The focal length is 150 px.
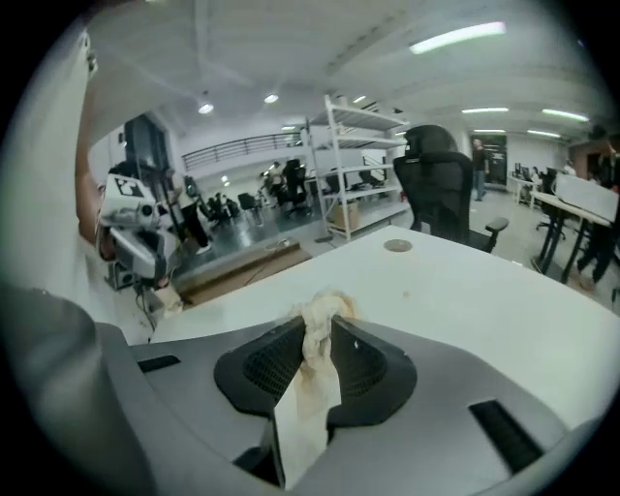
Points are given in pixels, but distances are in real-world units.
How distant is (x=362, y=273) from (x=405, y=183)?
789 mm

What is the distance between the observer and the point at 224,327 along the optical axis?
0.582ft

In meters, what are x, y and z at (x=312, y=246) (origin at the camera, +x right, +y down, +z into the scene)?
(-0.068, -0.004, 2.272)

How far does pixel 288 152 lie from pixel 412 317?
25.721ft

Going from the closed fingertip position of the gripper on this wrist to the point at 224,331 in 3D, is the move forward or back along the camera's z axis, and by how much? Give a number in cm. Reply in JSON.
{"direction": "forward", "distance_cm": 6.4}

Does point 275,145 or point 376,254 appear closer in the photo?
point 376,254

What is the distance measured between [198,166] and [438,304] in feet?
24.617

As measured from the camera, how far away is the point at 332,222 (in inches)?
96.09

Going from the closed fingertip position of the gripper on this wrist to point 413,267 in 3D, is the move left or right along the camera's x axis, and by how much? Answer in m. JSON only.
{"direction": "right", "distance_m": 0.165}

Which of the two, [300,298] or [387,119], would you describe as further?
[387,119]

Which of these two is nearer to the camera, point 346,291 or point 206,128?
point 346,291

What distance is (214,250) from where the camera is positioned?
8.100 ft

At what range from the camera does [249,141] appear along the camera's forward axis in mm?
5275

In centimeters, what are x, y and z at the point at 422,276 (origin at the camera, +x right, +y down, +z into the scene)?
(15.9, 4.5, 19.1)

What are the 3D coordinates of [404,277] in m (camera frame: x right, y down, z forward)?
(0.132, 0.047, 0.200)

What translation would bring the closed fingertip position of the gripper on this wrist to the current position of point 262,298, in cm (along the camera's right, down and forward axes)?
(-8.3, 3.3, 11.9)

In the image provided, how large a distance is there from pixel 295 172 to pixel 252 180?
374.2 centimetres

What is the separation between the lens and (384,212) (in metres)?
2.608

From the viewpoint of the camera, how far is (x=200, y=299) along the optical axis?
1369 mm

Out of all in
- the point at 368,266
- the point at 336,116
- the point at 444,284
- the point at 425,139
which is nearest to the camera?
the point at 444,284

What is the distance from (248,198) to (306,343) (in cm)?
419.6

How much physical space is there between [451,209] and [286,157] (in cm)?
738.7

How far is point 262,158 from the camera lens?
5.787 metres

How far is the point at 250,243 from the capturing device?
7.826 ft

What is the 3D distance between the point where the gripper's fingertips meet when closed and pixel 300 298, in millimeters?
109

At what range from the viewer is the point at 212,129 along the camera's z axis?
4.174 meters

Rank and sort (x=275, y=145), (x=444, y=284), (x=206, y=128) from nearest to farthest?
(x=444, y=284)
(x=206, y=128)
(x=275, y=145)
